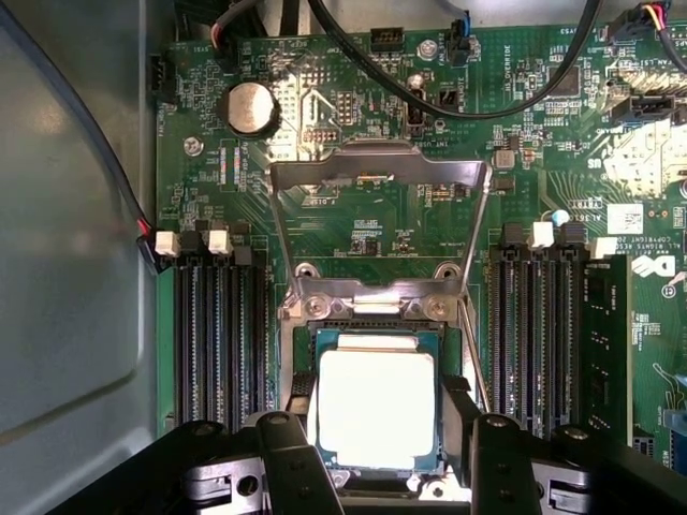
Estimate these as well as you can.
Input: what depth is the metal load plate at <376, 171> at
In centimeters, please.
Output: Approximately 11.4 cm.
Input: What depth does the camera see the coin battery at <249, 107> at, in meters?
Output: It's about 0.166 m away.
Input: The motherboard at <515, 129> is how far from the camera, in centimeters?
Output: The camera is 16.2 cm from the motherboard at <515, 129>.
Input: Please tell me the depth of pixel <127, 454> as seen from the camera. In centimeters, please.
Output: Somewhere near 15.9 cm.
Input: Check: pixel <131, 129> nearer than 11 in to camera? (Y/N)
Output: Y.
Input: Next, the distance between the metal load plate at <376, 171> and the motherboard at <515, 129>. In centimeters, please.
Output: Around 8.0 cm.
